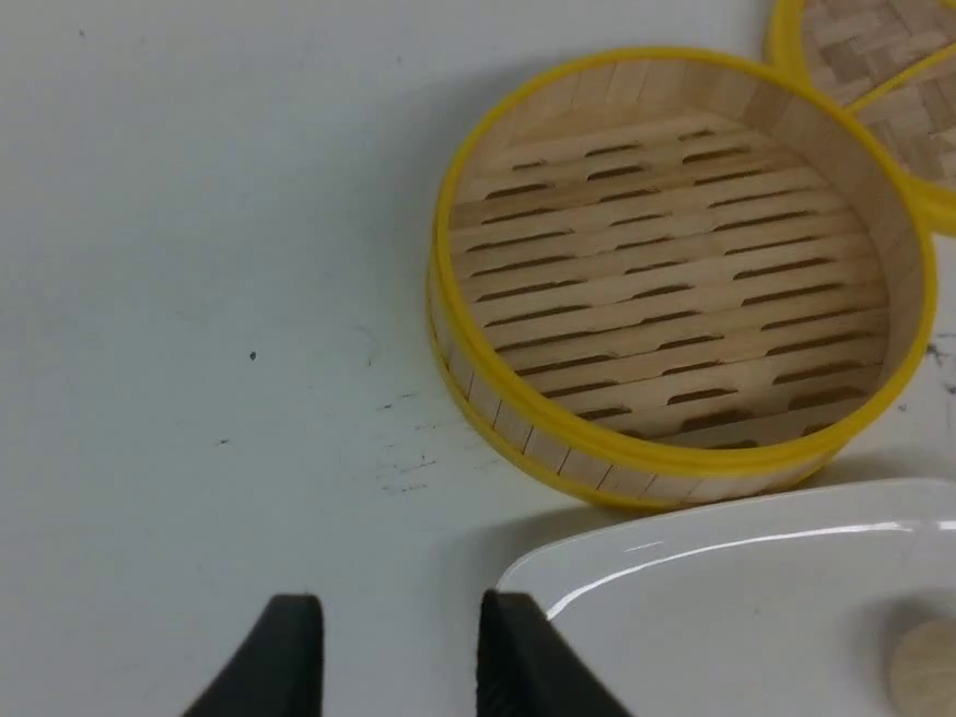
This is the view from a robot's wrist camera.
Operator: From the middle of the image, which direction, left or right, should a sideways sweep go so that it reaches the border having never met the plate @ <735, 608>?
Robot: left
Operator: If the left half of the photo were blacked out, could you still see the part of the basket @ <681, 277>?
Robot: yes
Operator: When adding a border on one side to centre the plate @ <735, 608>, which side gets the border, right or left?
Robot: right
